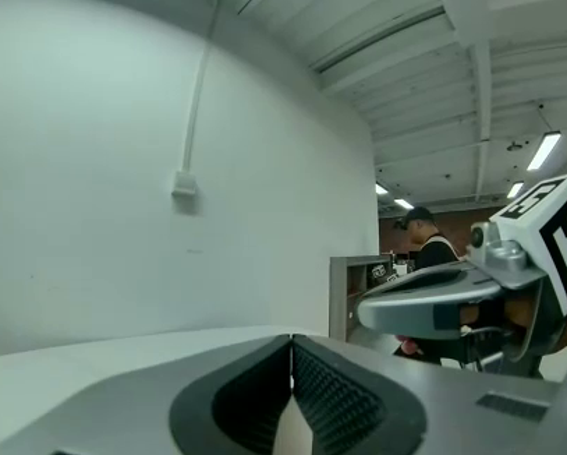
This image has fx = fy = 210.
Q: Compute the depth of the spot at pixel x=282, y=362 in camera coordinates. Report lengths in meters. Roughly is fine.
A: 0.09 m
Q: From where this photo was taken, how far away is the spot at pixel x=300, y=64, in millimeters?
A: 1422 mm
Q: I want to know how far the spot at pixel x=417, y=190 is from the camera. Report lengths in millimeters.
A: 4367 mm
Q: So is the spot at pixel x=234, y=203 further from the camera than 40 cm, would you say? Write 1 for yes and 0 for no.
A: 1
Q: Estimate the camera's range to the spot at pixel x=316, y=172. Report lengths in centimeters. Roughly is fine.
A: 142 cm
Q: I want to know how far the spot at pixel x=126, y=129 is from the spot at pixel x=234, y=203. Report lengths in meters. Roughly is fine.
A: 0.54 m
